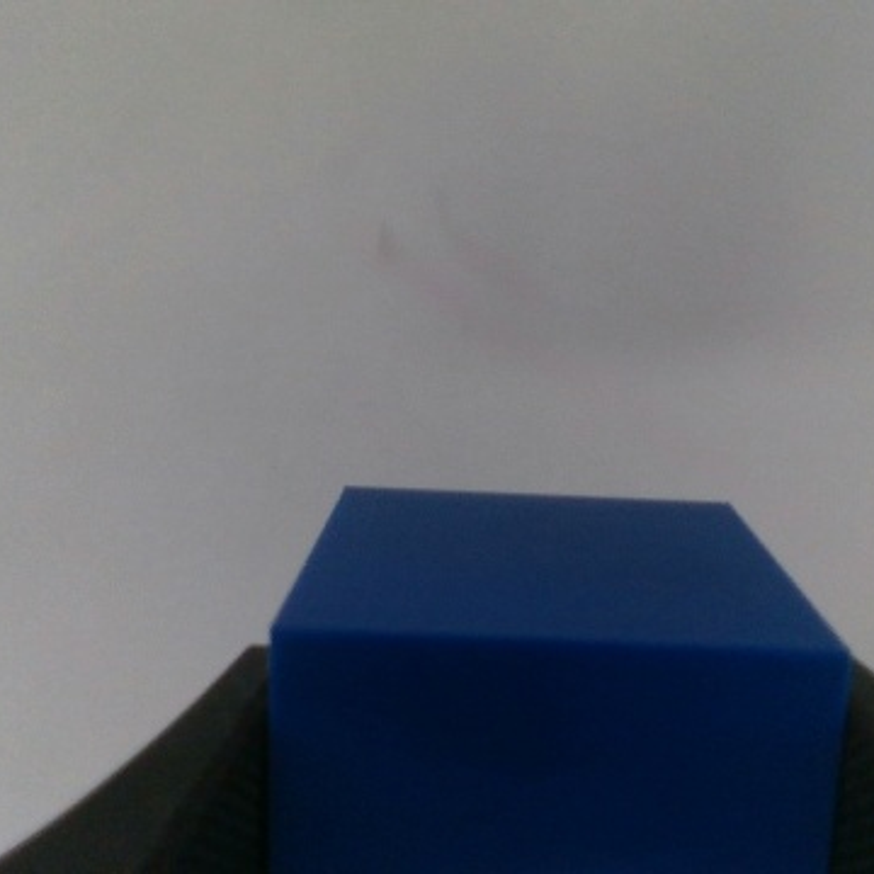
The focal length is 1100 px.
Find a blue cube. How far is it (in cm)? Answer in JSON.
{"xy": [562, 663], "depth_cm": 11.2}
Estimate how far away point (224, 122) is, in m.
0.226
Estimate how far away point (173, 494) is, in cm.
23.2
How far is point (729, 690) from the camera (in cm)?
11.2
